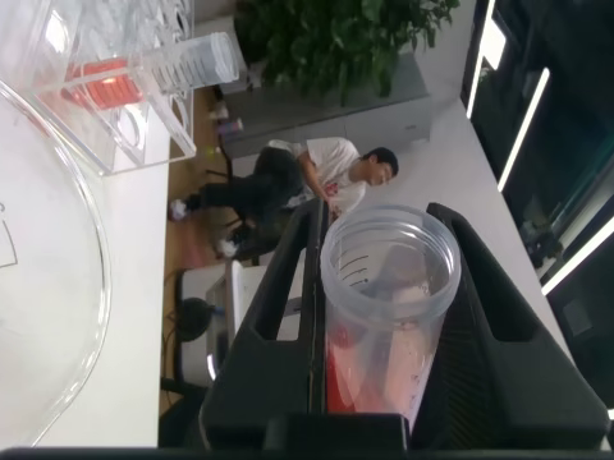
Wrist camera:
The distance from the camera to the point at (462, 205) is 120.8 in.
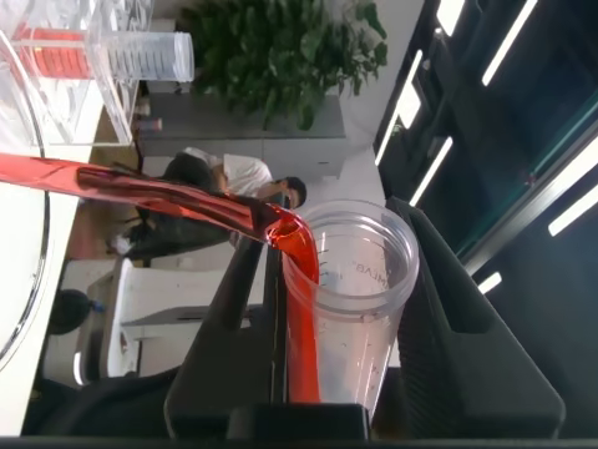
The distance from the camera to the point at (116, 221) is 104.7 in.
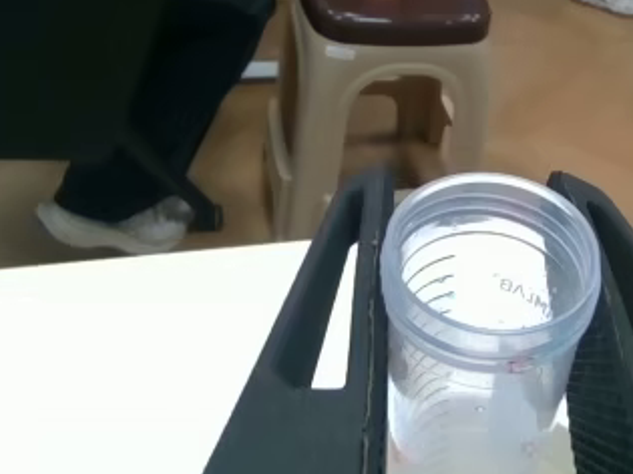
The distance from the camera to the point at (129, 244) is 46.1 in.
